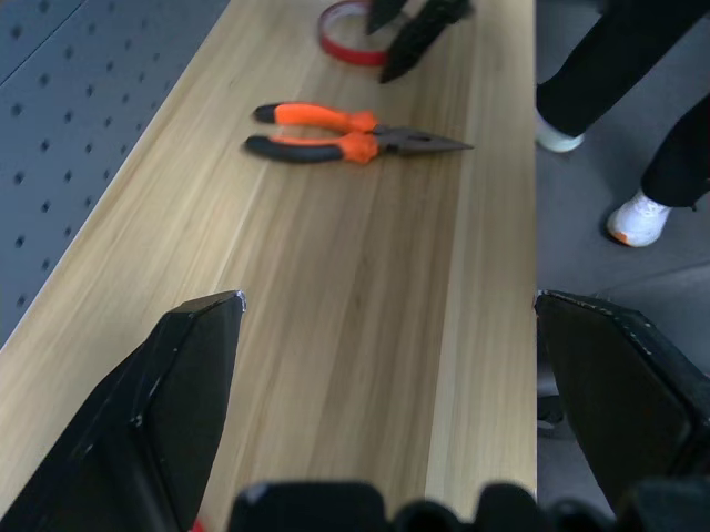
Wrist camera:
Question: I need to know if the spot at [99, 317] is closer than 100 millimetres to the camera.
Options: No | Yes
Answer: No

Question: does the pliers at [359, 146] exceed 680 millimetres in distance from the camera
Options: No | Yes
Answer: No

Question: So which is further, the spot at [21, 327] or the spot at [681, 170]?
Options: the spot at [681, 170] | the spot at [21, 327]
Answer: the spot at [681, 170]

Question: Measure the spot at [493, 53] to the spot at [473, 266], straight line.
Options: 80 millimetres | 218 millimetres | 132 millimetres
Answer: 218 millimetres

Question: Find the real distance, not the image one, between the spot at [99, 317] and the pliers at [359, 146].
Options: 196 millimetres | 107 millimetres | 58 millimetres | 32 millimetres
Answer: 196 millimetres

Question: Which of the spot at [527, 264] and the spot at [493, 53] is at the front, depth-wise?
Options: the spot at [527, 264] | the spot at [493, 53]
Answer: the spot at [527, 264]

